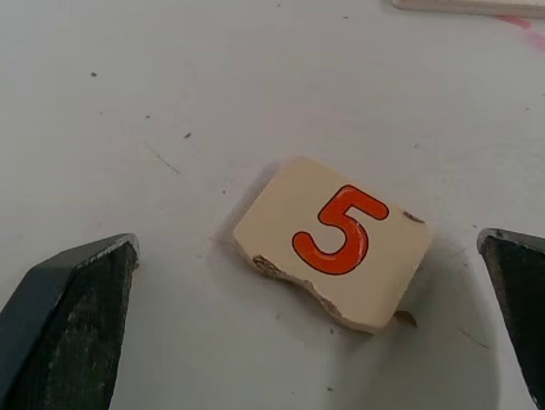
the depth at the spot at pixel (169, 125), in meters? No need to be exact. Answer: 0.12 m
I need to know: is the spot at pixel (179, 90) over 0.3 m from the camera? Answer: no
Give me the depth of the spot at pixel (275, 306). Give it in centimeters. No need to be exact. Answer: 10 cm
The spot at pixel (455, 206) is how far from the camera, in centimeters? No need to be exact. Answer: 11 cm
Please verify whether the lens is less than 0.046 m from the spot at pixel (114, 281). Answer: no
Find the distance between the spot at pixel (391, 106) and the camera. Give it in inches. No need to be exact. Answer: 5 in
